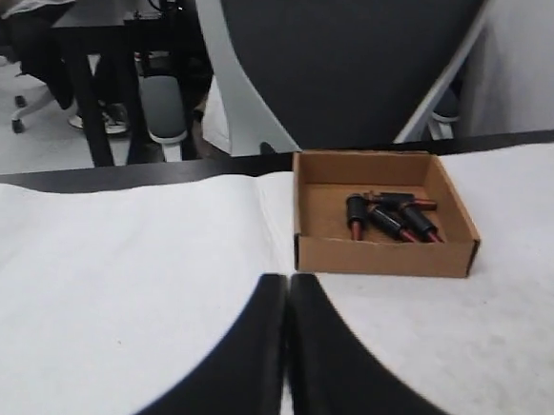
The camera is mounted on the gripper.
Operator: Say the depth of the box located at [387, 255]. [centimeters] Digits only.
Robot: 39.8
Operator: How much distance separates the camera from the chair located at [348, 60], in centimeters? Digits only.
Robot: 74.3
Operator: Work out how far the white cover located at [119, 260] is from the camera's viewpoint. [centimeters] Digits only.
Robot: 43.1
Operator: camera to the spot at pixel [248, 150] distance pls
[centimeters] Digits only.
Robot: 83.1
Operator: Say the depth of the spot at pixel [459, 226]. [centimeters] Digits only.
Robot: 41.9
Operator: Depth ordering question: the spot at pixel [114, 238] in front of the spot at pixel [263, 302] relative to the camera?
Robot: No.
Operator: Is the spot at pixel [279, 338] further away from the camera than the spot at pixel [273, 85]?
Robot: No.
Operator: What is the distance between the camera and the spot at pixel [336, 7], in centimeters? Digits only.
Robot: 68.4
